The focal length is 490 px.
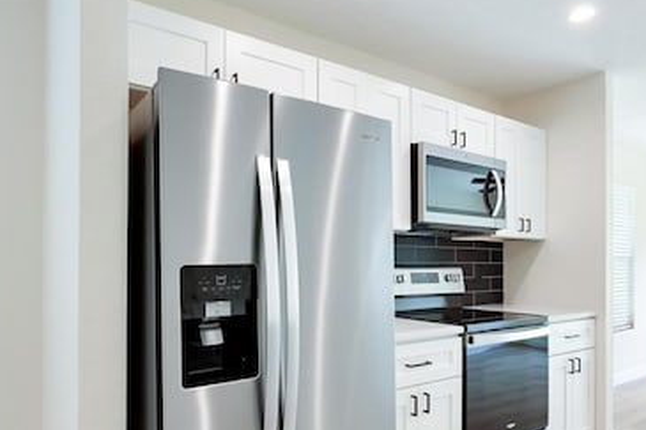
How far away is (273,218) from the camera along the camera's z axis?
1.55 m

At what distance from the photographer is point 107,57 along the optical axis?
1.44 m

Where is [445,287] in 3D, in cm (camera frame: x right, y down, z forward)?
(81, 51, 332)

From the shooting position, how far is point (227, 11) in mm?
2654

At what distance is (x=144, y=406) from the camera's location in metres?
1.43

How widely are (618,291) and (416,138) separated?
12.5 feet

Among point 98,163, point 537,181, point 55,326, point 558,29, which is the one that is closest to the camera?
point 98,163

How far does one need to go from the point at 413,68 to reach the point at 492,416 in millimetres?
2260

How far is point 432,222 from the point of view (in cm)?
282

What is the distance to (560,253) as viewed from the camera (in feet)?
11.9

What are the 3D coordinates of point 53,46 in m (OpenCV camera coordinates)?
(-1.02, -0.62, 1.89)

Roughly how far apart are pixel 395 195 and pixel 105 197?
1.69 metres

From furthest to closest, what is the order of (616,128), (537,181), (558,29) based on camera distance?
(616,128)
(537,181)
(558,29)

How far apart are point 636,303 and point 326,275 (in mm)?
5237

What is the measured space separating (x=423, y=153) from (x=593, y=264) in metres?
1.58

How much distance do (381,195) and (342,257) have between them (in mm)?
321

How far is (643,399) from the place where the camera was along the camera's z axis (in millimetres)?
4698

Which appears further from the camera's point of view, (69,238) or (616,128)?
(616,128)

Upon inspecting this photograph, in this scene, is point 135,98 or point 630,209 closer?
point 135,98

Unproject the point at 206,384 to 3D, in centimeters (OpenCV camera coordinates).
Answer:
(-36, 52, 142)

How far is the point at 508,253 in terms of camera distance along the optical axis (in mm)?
3953

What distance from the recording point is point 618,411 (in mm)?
4310

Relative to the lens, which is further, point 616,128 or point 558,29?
point 616,128
